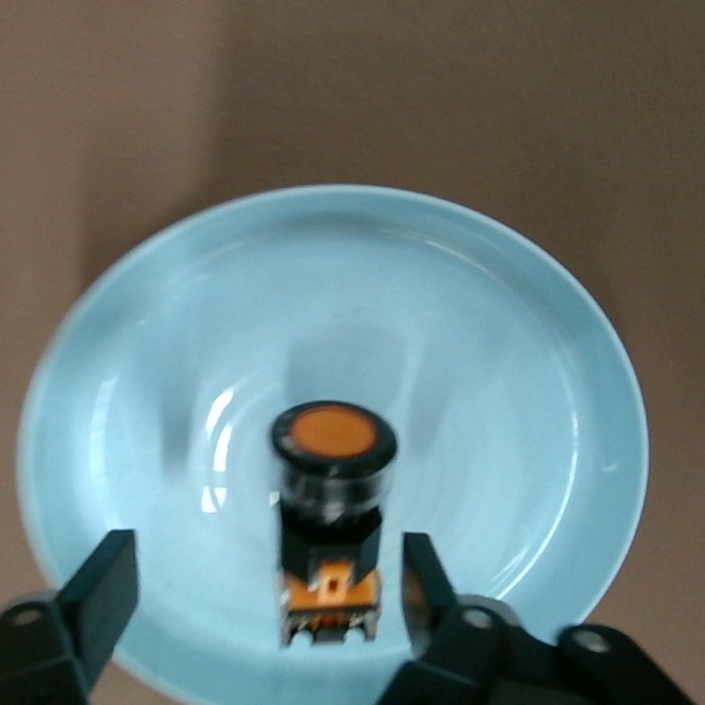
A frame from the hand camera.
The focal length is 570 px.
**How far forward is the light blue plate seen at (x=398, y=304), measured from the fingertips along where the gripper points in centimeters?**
0.9 cm

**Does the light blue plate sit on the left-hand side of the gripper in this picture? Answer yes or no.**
No

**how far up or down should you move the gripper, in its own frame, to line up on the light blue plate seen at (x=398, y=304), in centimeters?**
7.8 cm up

